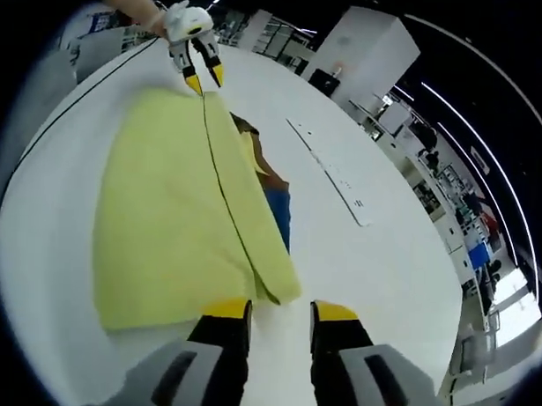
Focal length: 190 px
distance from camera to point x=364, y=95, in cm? Approx. 196.8 centimetres
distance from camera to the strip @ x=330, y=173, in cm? Approx. 32.5 centimetres
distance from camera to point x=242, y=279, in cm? Approx. 13.8 centimetres
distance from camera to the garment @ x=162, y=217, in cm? Approx. 13.9 centimetres
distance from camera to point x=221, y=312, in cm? Approx. 8.4 centimetres
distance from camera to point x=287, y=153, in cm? Approx. 30.2 centimetres
